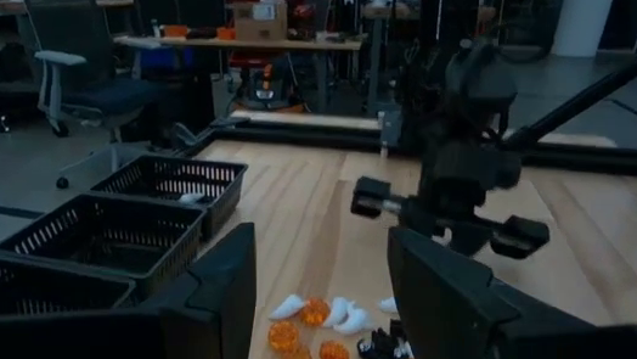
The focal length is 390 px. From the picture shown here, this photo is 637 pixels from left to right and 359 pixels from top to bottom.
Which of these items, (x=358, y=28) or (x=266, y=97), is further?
(x=358, y=28)

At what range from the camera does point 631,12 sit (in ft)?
14.794

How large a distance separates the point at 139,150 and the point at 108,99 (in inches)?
19.15

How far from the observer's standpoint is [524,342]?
0.187 feet

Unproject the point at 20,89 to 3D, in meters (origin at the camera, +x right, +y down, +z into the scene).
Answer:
(-2.402, -0.724, 3.059)

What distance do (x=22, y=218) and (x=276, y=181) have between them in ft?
6.843

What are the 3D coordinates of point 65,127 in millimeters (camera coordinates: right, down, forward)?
(-2086, -430, 3149)

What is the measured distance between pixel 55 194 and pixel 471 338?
2.696 meters

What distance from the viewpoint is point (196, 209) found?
1.272 ft

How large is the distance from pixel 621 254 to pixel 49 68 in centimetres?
242.7

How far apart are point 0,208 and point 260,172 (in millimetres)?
2242

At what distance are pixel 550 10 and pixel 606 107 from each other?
5.919ft

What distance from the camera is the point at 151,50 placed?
9.167 ft

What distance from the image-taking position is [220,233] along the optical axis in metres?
0.442

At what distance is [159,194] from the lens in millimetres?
515

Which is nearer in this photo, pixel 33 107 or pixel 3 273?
pixel 3 273

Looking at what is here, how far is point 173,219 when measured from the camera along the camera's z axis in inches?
15.71

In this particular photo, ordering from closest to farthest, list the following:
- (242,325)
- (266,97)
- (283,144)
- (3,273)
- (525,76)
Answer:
(242,325) → (3,273) → (283,144) → (266,97) → (525,76)

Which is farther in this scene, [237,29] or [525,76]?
[525,76]

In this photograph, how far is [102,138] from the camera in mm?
3054

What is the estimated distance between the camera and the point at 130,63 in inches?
108.97

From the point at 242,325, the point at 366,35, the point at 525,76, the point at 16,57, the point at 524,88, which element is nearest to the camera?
the point at 242,325

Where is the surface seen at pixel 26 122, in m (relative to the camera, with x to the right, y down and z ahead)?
(-2.614, -0.511, 3.403)
